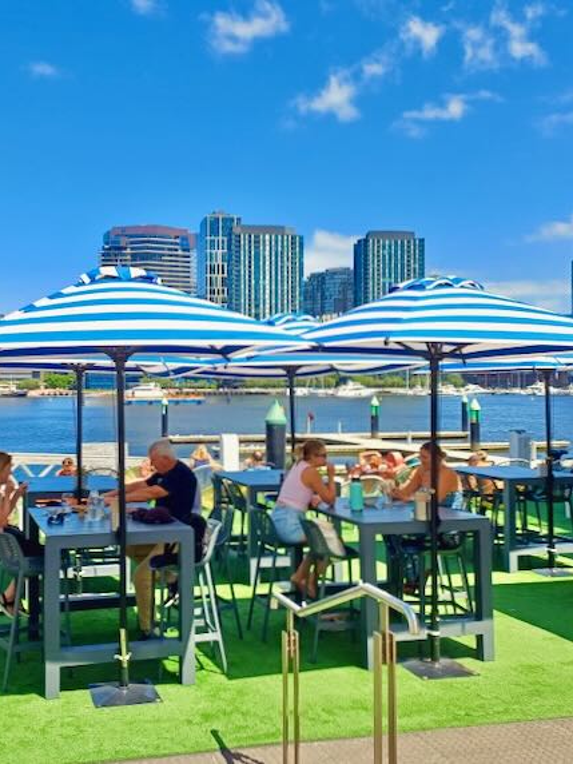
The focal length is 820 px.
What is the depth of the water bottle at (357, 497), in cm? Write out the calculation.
Endpoints: (356, 478), (356, 511)
Physical size ≈ 22.7 cm
Size in the image = 511 - 478 = 33 px
Depth = focal length * physical size / size in the image = 820 * 22.7 / 33 = 564.1 cm
